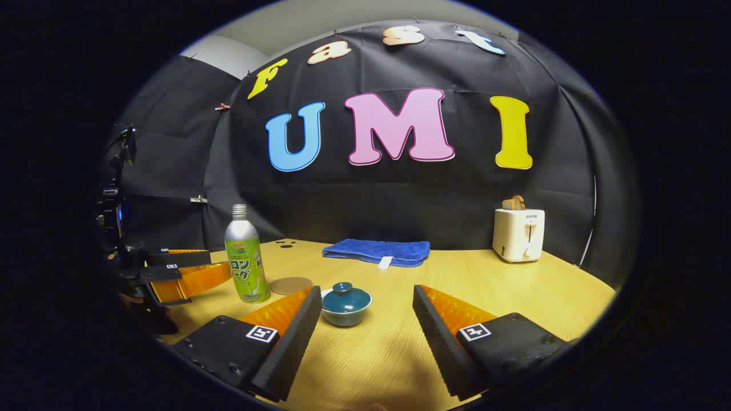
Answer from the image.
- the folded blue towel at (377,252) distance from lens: 57.6 centimetres
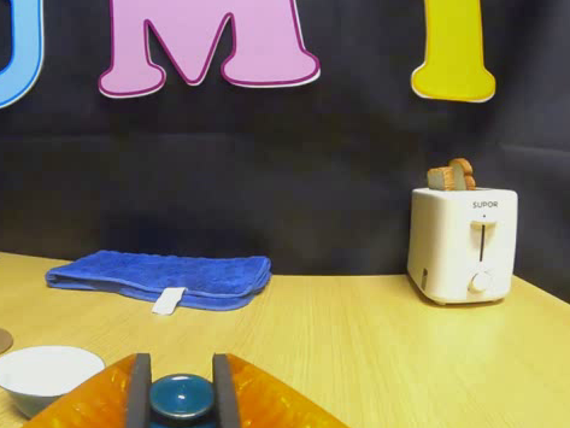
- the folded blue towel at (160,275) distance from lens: 58.2 centimetres
